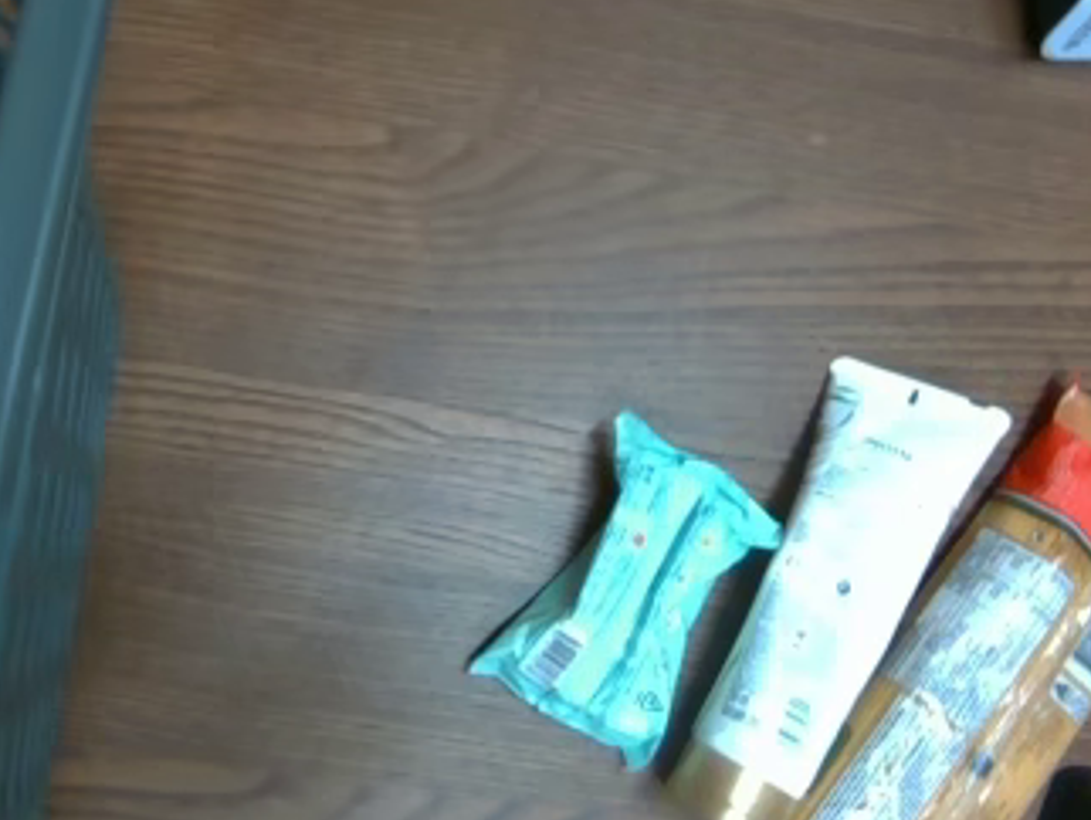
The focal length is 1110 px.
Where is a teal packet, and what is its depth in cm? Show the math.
Location: (584, 655)
Endpoints: (557, 719), (707, 465)
Size in the image = √((707 − 557)² + (719 − 465)²) = 295 px
Physical size ≈ 11.9 cm
Distance from the camera = focal length × physical size / size in the image = 1110 × 11.9 / 295 = 44.8 cm
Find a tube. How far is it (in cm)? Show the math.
Location: (909, 435)
Endpoints: (694, 807), (926, 385)
Size in the image = √((926 − 694)² + (807 − 385)²) = 482 px
Physical size ≈ 20.5 cm
Distance from the camera = focal length × physical size / size in the image = 1110 × 20.5 / 482 = 47.2 cm
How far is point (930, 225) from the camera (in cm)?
51.2
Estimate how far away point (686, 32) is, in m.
0.513
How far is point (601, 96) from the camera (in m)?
0.505
